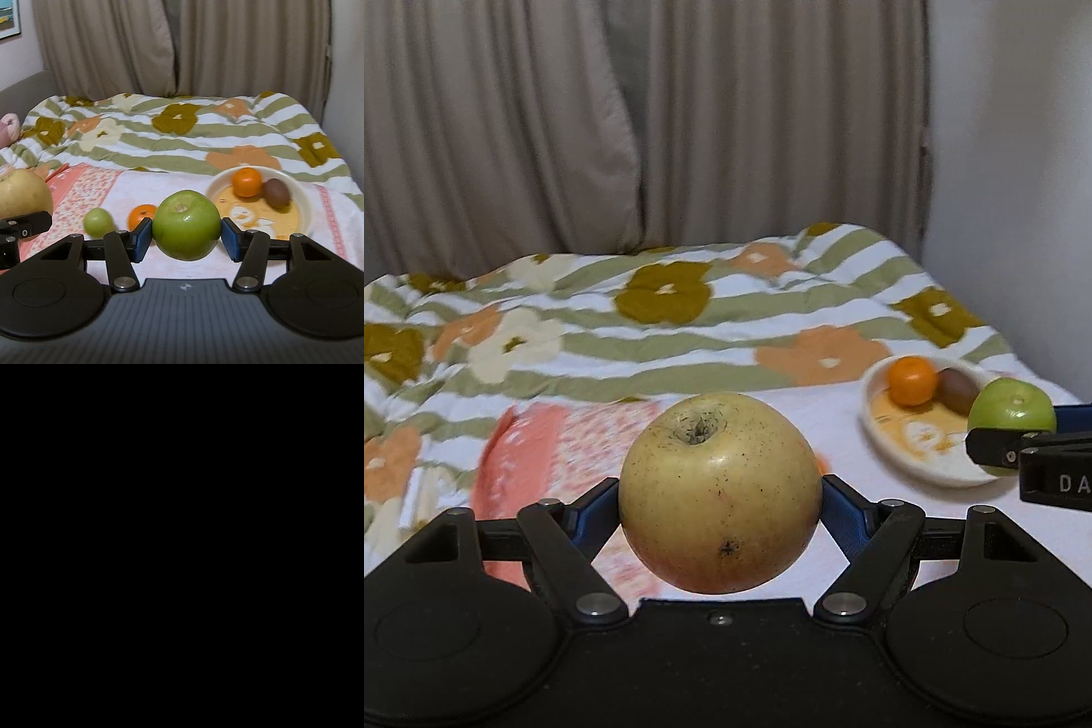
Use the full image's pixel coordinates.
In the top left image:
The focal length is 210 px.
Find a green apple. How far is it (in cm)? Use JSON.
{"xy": [186, 223], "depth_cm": 12.2}
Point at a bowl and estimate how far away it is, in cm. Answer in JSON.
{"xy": [303, 196], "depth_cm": 34.1}
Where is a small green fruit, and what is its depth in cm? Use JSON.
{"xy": [97, 219], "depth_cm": 31.4}
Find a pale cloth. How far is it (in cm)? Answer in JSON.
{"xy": [158, 189], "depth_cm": 42.7}
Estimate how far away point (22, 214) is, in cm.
13.5
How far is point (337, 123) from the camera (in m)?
1.026
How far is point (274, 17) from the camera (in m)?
0.922
